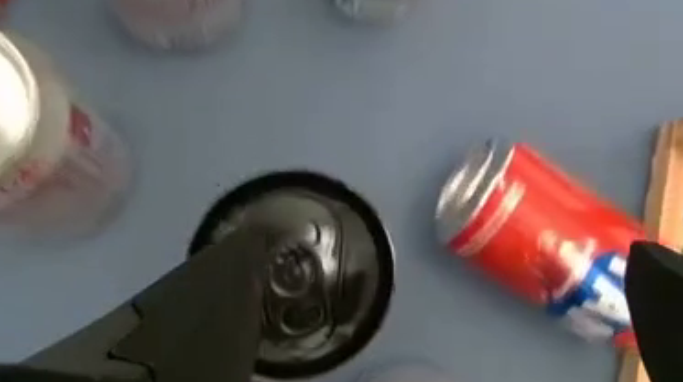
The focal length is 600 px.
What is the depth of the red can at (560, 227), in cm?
30.5
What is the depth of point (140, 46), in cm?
30.6
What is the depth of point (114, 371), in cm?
5.6
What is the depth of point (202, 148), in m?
0.31
